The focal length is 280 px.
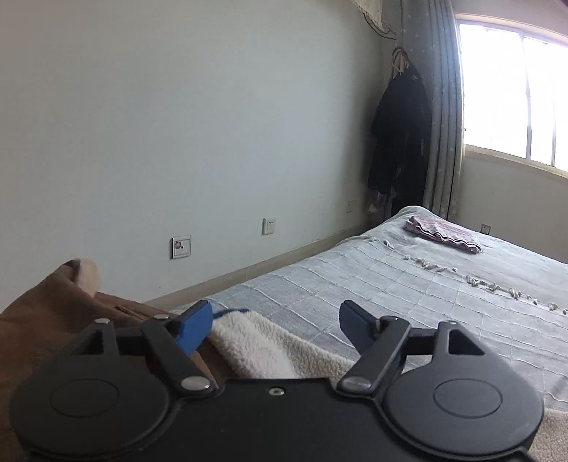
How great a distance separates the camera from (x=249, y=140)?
1.189 meters

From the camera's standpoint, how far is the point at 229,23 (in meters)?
0.921

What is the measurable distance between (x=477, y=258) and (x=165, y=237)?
44.85 inches

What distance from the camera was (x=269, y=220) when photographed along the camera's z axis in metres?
1.410

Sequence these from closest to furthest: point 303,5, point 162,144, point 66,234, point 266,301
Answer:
point 266,301 < point 66,234 < point 162,144 < point 303,5

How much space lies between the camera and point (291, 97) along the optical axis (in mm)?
1304

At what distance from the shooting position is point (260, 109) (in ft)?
3.893

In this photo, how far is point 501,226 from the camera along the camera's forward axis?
5.623 ft

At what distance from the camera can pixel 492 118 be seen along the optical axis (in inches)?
65.85

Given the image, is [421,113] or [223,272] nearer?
[223,272]

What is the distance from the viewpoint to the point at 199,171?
1.045 metres

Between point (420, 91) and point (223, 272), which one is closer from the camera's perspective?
point (223, 272)

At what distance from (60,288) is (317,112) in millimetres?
1533

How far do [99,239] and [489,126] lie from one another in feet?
8.962

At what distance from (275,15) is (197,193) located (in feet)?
3.257

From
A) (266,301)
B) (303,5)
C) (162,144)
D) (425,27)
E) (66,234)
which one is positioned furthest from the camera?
(425,27)

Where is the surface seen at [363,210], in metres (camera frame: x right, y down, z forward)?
(0.643, -0.167, 2.143)

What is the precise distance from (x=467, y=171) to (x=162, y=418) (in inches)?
95.18

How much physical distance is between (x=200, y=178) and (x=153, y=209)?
23.4 centimetres

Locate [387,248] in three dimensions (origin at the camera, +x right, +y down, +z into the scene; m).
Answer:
(0.292, 0.047, 0.731)

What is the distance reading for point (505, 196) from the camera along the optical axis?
166.1 cm

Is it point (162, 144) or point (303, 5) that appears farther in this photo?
point (303, 5)

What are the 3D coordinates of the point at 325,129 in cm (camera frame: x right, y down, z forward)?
(25.4, -61.3, 156.6)
